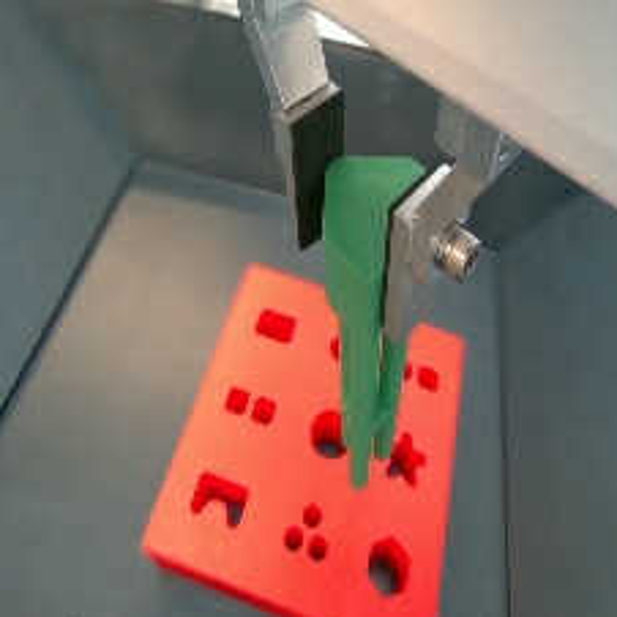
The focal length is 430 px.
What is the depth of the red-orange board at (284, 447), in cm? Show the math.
Real size ≈ 22.6 cm
Opposite edges: (193, 413), (446, 507)
Apparent size = sqrt((446 - 193)^2 + (507 - 413)^2) = 270 px
Depth = focal length * real size / apparent size = 430 * 22.6 / 270 = 36.0 cm
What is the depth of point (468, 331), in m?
0.499
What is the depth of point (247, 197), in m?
0.556
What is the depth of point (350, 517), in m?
0.348
